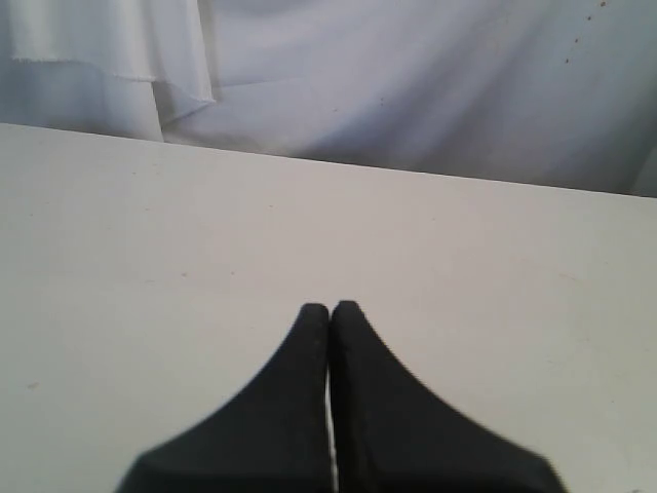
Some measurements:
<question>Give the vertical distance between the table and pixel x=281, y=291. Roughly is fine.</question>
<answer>0 centimetres</answer>
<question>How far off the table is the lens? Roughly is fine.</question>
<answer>28 centimetres</answer>
